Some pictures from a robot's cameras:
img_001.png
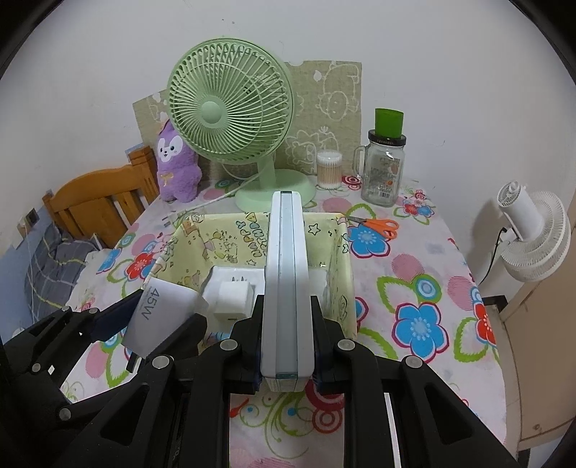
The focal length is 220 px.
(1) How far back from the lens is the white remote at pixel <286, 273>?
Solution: 4.0 inches.
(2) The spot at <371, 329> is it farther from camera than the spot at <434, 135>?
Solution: Nope.
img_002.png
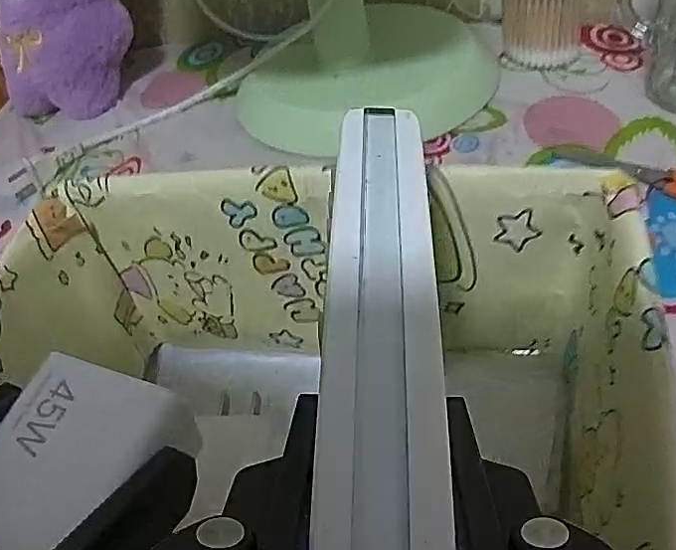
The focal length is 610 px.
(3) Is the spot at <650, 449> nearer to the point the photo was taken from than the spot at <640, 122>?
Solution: Yep.
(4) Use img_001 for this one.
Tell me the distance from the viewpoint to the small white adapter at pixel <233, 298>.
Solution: 9.7 inches.
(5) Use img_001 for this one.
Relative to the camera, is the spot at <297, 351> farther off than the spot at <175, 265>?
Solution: Nope.
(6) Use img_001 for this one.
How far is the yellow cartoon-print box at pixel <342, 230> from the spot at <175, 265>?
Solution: 7.4 inches.
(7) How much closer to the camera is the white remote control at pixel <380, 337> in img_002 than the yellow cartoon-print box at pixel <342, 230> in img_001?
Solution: 4.6 inches.
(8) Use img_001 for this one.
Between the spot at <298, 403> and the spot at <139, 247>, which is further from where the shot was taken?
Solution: The spot at <139, 247>.
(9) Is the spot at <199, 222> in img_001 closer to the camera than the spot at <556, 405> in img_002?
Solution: Nope.
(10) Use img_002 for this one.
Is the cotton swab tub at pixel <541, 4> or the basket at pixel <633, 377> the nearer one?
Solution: The basket.
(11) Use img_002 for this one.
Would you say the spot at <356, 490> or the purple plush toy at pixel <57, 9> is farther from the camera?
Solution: The purple plush toy at pixel <57, 9>.
